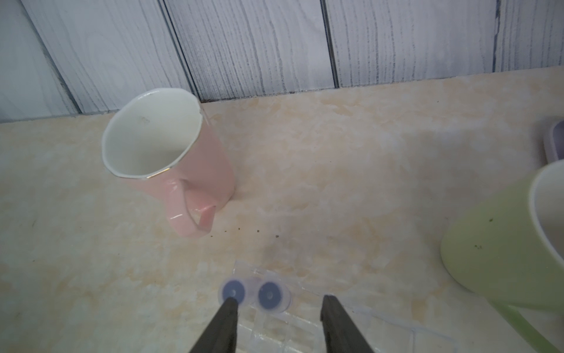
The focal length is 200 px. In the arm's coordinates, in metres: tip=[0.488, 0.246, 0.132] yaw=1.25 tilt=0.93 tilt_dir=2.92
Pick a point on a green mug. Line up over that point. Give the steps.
Green mug: pixel (502, 246)
Spot straight below the gripper: (283, 300)
Error right in the image ≈ 0.138 m
Error up in the image ≈ 0.029 m
Image right, in the arm's axes = (cos(yaw), sin(yaw)) = (cos(1.25), sin(1.25)) = (0.315, 0.949)
Image up, in the arm's axes = (-sin(yaw), cos(yaw)) = (-0.949, 0.315)
Move = error right × image right + error up × image up = 0.138 × (0.315, 0.949) + 0.029 × (-0.949, 0.315) = (0.016, 0.140) m
Target = tip + move = (0.488, 0.246) + (0.016, 0.140) = (0.504, 0.386) m
Distance to move = √(0.016² + 0.140²) = 0.141 m
Lined up before moving (within 0.02 m)? 0.141 ≥ 0.02, so no
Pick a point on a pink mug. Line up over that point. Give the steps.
Pink mug: pixel (161, 145)
Spot straight below the gripper: (283, 300)
Error right in the image ≈ -0.120 m
Error up in the image ≈ 0.121 m
Image right, in the arm's axes = (cos(yaw), sin(yaw)) = (cos(1.25), sin(1.25)) = (0.315, 0.949)
Image up, in the arm's axes = (-sin(yaw), cos(yaw)) = (-0.949, 0.315)
Move = error right × image right + error up × image up = -0.120 × (0.315, 0.949) + 0.121 × (-0.949, 0.315) = (-0.153, -0.076) m
Target = tip + move = (0.488, 0.246) + (-0.153, -0.076) = (0.335, 0.170) m
Distance to move = √((-0.153)² + (-0.076)²) = 0.171 m
Lined up before moving (within 0.02 m)? 0.171 ≥ 0.02, so no
